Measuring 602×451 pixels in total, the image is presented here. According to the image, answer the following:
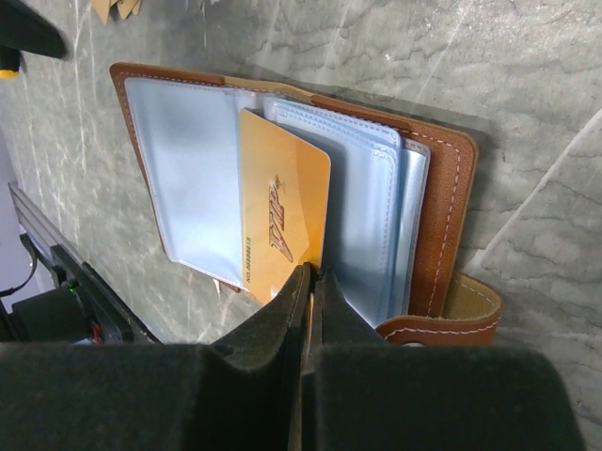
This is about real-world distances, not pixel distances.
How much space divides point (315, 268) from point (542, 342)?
72 millimetres

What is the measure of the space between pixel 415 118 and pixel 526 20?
0.036 meters

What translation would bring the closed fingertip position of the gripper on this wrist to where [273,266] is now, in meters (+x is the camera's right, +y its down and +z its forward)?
(-0.017, -0.001, 0.021)

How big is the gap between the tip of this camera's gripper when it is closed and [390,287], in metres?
0.031

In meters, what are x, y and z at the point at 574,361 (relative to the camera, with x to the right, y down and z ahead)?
(0.071, 0.035, 0.100)

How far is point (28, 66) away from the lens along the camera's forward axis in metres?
0.382

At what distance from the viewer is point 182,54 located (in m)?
0.192

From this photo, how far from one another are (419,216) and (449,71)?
0.130ft

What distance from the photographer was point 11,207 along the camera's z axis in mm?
650

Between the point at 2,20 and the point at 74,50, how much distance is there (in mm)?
129

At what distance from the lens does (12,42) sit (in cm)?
18.0

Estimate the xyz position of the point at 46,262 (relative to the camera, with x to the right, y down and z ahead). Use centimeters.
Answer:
(-29.9, 4.4, 50.0)

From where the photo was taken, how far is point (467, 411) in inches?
1.14

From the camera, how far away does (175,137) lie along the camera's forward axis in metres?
0.176

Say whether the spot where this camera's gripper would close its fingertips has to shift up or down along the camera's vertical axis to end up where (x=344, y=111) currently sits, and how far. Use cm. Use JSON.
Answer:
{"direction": "up", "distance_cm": 5.3}

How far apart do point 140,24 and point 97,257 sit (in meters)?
0.265

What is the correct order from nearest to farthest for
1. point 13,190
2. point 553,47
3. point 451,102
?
point 553,47, point 451,102, point 13,190

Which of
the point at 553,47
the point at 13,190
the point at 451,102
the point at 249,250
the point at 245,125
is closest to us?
the point at 553,47

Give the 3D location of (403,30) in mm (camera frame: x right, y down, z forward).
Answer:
(28, -53, 109)

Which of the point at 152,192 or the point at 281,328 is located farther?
the point at 152,192

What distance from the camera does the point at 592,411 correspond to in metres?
0.100

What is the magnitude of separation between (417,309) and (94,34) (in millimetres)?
254

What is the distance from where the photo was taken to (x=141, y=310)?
356 millimetres

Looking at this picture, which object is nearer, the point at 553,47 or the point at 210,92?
the point at 553,47

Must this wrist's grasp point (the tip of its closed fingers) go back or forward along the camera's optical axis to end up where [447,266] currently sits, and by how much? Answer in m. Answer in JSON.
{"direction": "back", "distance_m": 0.034}

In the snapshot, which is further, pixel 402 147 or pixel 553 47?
pixel 402 147

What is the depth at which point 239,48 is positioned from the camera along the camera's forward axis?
161 mm
